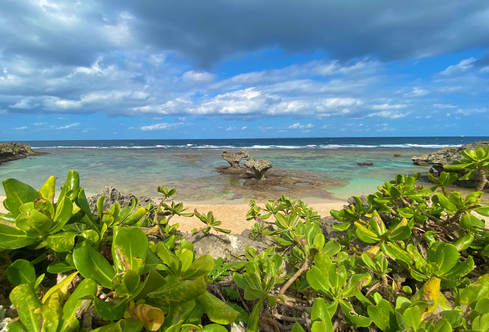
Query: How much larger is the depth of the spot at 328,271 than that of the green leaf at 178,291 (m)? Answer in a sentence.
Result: It's 0.153 metres farther away.
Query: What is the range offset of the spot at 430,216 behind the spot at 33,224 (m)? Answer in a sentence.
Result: It's 0.412 metres deeper.
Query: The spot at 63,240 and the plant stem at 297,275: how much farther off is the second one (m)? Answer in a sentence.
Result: My estimate is 0.124 metres.
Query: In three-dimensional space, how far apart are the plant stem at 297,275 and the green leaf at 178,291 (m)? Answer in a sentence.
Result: The distance is about 0.353 metres.
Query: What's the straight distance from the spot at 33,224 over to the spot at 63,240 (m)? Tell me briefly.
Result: Roughly 0.077 metres in a straight line.
